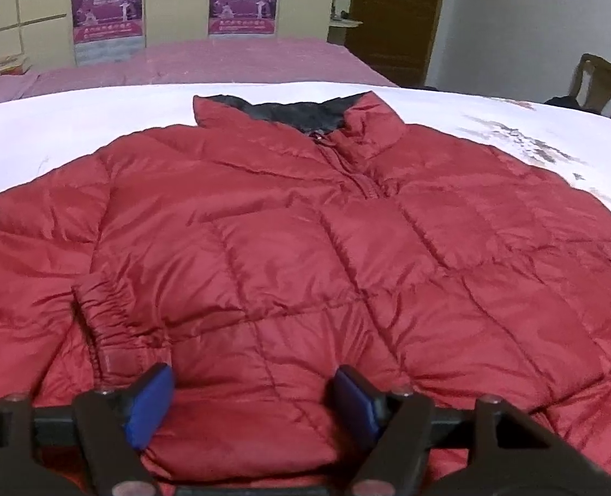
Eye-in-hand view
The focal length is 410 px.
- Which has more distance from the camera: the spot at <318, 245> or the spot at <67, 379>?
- the spot at <318, 245>
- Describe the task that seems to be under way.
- Someone or a robot seems to be folding a garment.
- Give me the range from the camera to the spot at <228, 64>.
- 1372mm
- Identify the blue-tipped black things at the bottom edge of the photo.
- They are the fingers of the grippers.
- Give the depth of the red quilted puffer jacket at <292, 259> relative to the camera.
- 190mm
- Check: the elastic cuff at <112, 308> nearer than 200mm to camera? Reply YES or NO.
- YES
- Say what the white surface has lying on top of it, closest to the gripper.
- a red quilted jacket
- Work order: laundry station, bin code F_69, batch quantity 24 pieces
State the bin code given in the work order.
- F_69
